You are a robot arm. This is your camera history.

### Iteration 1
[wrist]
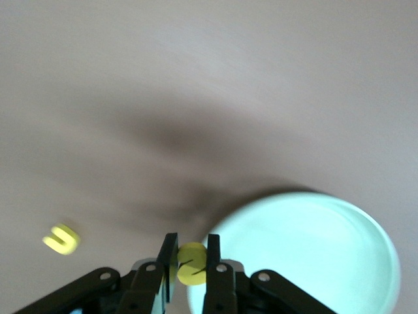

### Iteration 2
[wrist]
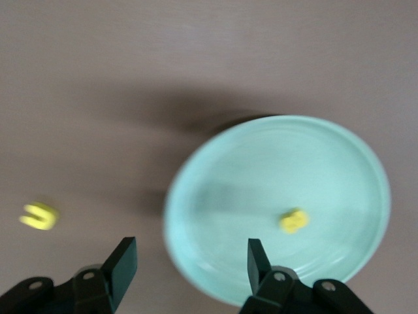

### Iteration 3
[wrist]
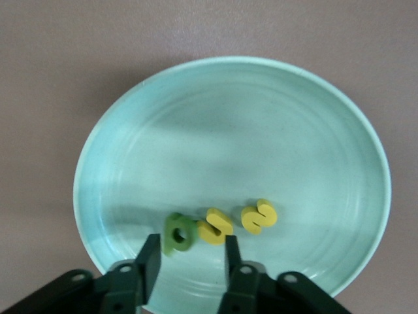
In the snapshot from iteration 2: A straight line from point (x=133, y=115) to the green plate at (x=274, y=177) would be 0.140m long.
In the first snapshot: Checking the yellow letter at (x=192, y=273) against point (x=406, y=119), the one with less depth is the yellow letter at (x=192, y=273).
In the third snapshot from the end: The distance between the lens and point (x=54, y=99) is 0.216m.
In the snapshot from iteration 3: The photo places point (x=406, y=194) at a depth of 0.179m.
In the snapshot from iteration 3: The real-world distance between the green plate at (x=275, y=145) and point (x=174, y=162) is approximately 0.068m.
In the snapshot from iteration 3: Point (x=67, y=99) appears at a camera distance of 0.162m.
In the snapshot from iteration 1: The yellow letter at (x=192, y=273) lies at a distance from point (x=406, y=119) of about 0.229m.
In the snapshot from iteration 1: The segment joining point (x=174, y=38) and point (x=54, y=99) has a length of 0.116m.
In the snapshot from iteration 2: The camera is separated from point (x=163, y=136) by 0.228m.
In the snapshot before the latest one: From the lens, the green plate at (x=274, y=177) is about 0.238m away.
